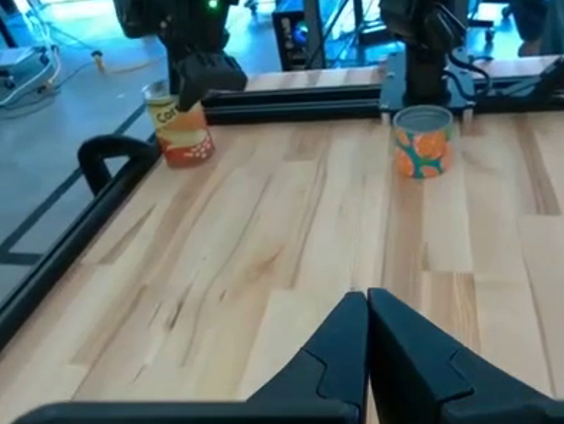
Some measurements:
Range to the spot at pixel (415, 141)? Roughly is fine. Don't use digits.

nineteen inches

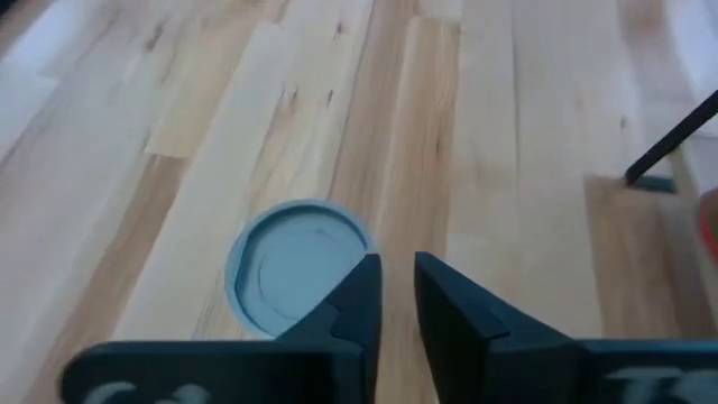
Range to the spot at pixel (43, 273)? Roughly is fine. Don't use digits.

eight inches

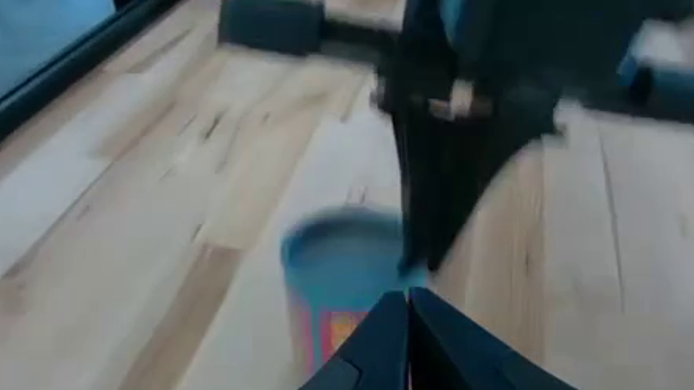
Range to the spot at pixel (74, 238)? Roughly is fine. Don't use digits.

twelve inches

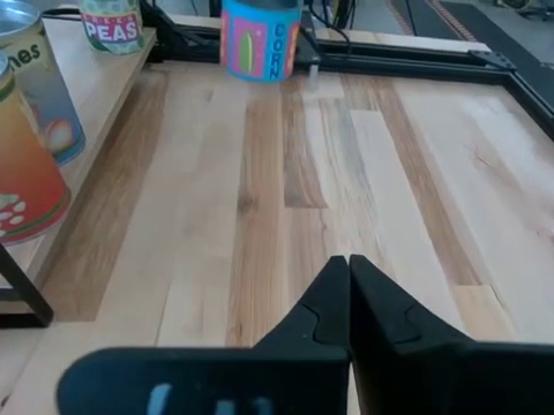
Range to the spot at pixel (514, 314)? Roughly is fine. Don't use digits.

eleven inches

